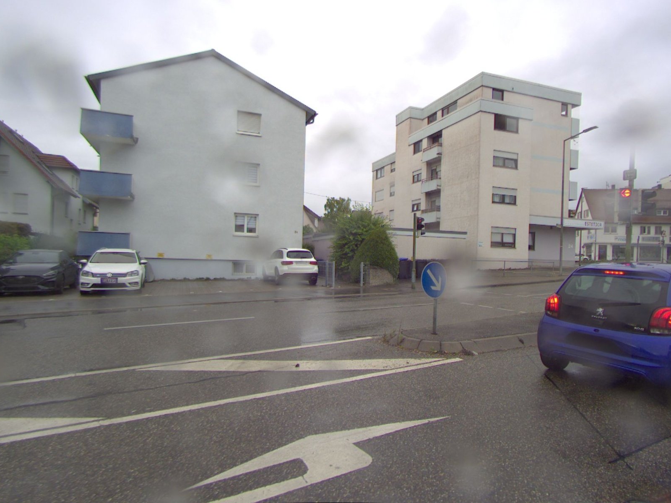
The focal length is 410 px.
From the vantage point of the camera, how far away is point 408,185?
4146 centimetres

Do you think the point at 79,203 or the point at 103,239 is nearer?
the point at 103,239

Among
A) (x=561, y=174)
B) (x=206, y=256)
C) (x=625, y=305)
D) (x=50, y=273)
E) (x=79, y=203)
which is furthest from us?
(x=79, y=203)

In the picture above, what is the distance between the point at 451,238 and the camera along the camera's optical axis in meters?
23.2

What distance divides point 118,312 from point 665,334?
1329cm

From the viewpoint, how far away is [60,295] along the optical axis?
1234 cm

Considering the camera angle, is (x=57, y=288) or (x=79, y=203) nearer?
(x=57, y=288)

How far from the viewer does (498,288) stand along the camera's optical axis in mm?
16802

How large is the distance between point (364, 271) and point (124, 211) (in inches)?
471

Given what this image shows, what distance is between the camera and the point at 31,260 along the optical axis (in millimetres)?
12494

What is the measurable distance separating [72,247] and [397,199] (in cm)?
3009

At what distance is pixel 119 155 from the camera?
19989 millimetres

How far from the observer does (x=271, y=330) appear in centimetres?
2247

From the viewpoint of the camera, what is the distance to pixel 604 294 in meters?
4.78

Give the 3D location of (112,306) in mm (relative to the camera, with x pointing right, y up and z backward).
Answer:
(-6910, -1631, -12796)

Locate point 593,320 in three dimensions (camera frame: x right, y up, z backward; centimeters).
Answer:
(299, -77, -479)

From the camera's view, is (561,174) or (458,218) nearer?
(458,218)

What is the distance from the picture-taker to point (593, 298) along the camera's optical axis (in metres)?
4.83

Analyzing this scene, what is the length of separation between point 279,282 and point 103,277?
7.53m

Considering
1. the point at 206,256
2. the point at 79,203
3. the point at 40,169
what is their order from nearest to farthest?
the point at 206,256
the point at 40,169
the point at 79,203

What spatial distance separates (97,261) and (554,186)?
36.4 meters

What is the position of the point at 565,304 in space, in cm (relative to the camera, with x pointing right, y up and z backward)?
(283, -63, -508)

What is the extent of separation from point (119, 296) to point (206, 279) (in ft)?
28.4
